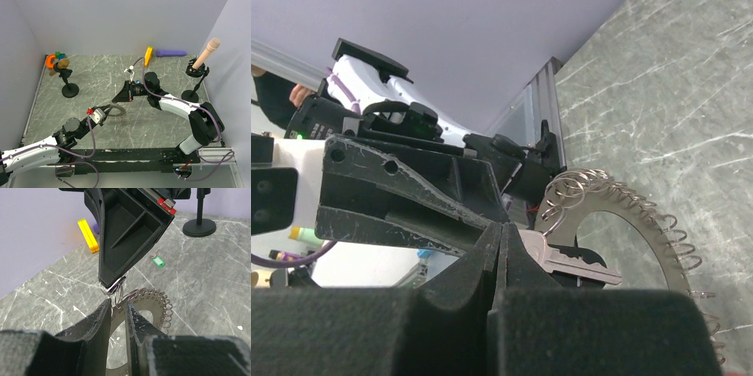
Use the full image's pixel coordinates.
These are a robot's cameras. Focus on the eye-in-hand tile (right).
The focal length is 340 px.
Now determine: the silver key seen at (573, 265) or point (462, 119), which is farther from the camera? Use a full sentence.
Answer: Of the pair the silver key seen at (573, 265) and point (462, 119), the one farther out is point (462, 119).
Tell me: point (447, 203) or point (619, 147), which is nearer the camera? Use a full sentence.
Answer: Point (447, 203) and point (619, 147) differ in depth, and the closer of them is point (447, 203).
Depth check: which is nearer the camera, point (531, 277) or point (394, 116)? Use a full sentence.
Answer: Between point (531, 277) and point (394, 116), the one that comes first in depth is point (531, 277).
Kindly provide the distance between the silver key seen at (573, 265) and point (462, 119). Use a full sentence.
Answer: The distance of the silver key seen at (573, 265) from point (462, 119) is about 68.6 centimeters.
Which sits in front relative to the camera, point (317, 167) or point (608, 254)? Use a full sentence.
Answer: In the depth comparison of point (317, 167) and point (608, 254), the closer one is point (317, 167).
